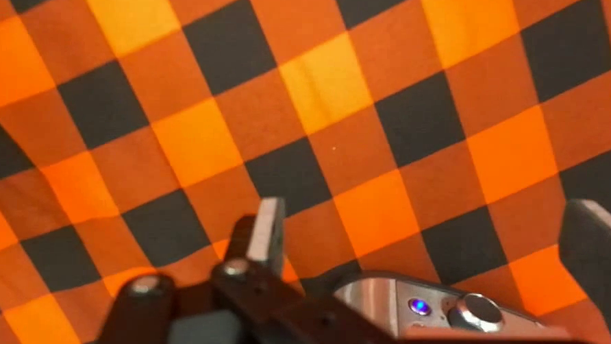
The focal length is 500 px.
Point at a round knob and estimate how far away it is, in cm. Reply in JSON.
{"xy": [475, 315], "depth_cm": 24.2}
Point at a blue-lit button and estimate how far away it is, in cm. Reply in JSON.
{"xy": [420, 306], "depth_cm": 25.3}
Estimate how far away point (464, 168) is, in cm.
27.2
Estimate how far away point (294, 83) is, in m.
0.267
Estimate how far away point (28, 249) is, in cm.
31.6
